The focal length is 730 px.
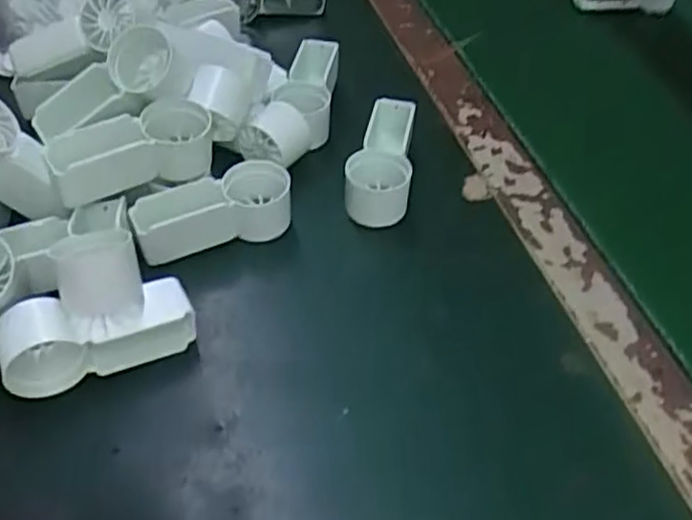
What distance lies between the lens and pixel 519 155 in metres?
0.52

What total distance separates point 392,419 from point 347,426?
2.3 cm

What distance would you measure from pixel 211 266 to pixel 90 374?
0.10 meters

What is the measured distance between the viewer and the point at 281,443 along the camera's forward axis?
0.35m

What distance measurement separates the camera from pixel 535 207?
0.48 metres

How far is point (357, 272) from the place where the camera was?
43.1cm

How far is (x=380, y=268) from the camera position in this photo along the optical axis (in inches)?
17.12

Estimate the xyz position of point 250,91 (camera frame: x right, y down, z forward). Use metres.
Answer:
(-0.063, -0.111, 0.478)

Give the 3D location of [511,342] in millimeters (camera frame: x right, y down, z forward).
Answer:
(91, 45, 399)

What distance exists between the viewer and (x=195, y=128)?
43.4 centimetres

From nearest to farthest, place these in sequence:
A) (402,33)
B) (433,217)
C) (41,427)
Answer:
(41,427) < (433,217) < (402,33)

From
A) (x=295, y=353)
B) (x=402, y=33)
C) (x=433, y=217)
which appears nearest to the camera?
(x=295, y=353)

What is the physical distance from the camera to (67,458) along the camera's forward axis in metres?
0.34

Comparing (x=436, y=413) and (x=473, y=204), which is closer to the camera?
(x=436, y=413)

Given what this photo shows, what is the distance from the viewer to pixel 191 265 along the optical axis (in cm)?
43.2

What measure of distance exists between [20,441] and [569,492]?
26.1cm

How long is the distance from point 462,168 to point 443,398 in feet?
0.61

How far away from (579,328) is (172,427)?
228 mm

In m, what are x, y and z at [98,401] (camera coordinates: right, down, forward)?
(-0.126, 0.072, 0.368)

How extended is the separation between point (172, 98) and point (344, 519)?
0.841 feet

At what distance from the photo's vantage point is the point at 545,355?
0.40 m

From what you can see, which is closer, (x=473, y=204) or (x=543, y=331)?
(x=543, y=331)
